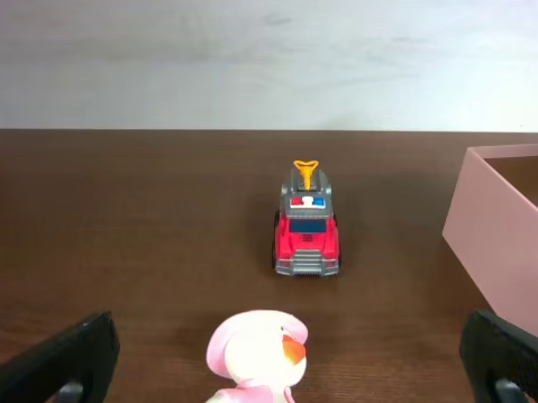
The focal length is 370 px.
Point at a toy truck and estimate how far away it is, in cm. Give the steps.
Pixel: (307, 246)
Endpoints: (306, 162), (306, 275)
Apparent span = 275 - 162 = 113 px
Real span ≈ 10.8 cm
Depth = focal length × real span / apparent span = 370 × 10.8 / 113 = 35.4 cm
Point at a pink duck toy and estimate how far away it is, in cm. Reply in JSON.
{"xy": [257, 350], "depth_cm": 22.9}
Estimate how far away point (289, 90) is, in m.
0.594
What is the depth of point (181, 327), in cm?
29.8
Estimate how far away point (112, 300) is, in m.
0.321
